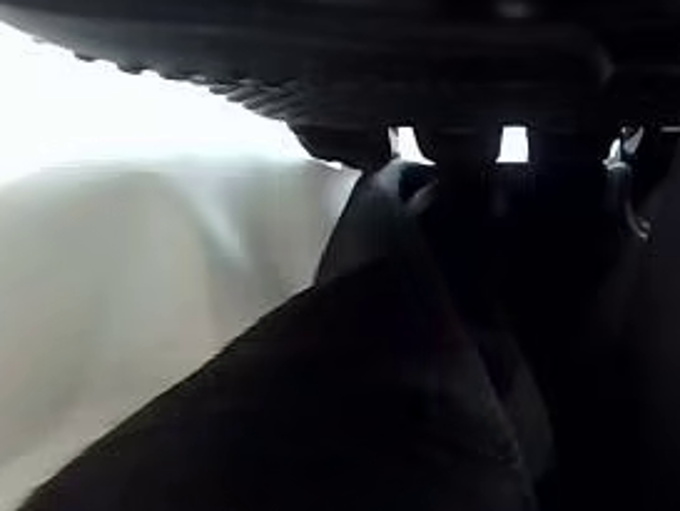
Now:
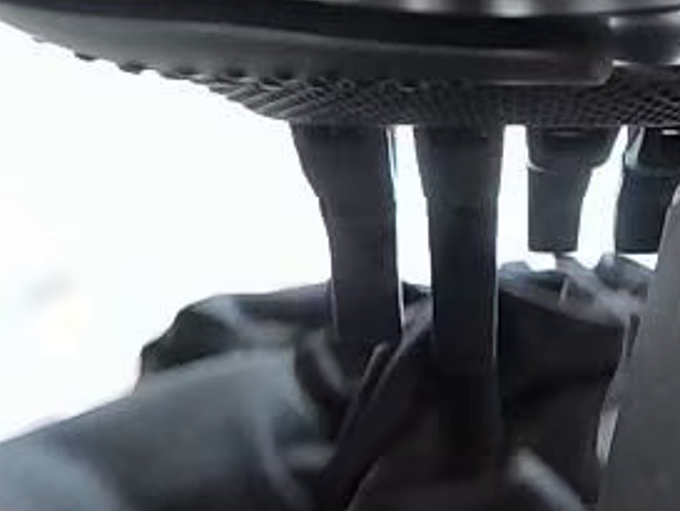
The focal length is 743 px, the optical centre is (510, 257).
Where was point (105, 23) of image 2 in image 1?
on the gripper
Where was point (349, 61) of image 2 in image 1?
on the gripper
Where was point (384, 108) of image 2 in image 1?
on the gripper
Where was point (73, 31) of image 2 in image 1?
on the gripper
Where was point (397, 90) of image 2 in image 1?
on the gripper
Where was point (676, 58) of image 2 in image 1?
on the gripper
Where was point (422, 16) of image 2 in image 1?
on the gripper
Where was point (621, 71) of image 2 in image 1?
on the gripper
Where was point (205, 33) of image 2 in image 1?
on the gripper
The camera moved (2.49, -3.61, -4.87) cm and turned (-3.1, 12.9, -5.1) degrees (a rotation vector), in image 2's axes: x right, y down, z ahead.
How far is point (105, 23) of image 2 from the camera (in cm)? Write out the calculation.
Same point in image 1: it moves with the camera, so can't triangulate
Depth by eye ≈ 6.0 cm
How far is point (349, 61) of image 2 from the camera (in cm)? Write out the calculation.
Same point in image 1: it moves with the camera, so can't triangulate
Depth by eye ≈ 6.7 cm
